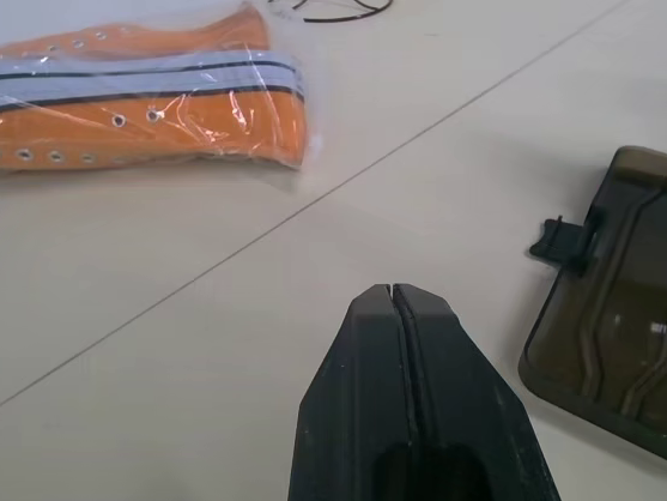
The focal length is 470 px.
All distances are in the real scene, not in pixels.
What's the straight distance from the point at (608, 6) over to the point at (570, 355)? 0.495 m
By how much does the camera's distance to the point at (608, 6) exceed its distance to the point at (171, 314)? 0.288 m
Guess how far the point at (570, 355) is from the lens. 0.190 m
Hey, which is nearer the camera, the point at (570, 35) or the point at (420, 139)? The point at (420, 139)
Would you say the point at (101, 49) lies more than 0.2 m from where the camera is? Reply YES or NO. YES
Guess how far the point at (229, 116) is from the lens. 0.274 m
